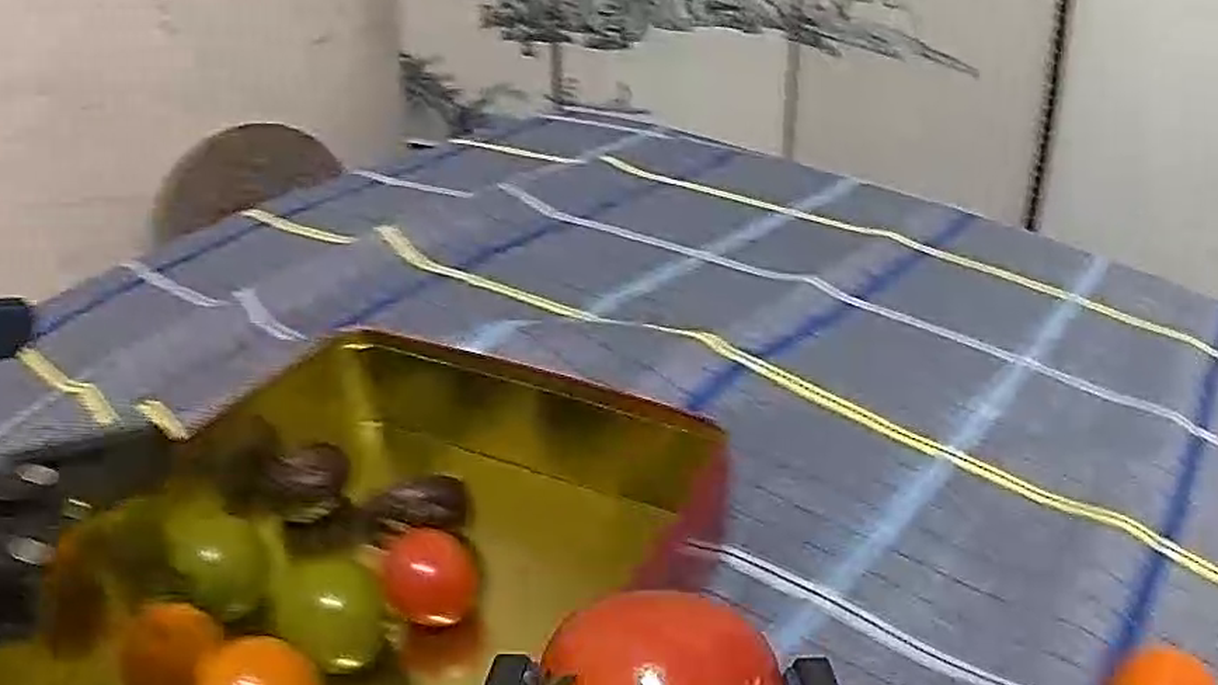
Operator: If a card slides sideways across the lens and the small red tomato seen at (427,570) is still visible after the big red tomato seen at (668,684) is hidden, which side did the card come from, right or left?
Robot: right
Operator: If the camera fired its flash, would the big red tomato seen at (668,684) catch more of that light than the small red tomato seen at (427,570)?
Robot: yes
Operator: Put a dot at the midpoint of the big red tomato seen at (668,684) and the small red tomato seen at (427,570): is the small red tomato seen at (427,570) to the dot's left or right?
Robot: left
